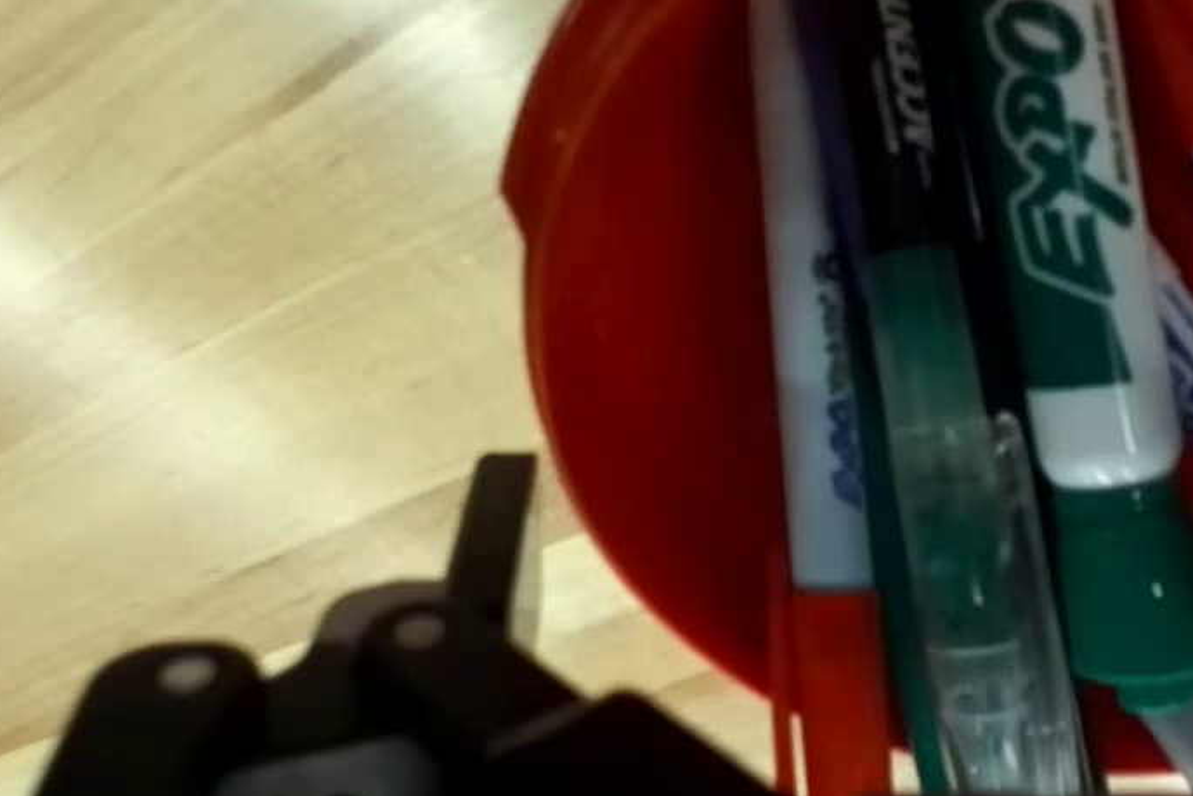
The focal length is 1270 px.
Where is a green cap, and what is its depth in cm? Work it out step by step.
Pixel: (1143, 609)
Endpoints: (1125, 488), (1156, 705)
Size in pixels = √((1156 - 1125)² + (705 - 488)²) = 219 px
Actual size ≈ 2.5 cm
Distance from the camera = focal length × actual size / size in pixels = 1270 × 2.5 / 219 = 14.5 cm
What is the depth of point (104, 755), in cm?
9.6
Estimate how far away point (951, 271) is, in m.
0.144
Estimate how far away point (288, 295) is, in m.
0.233
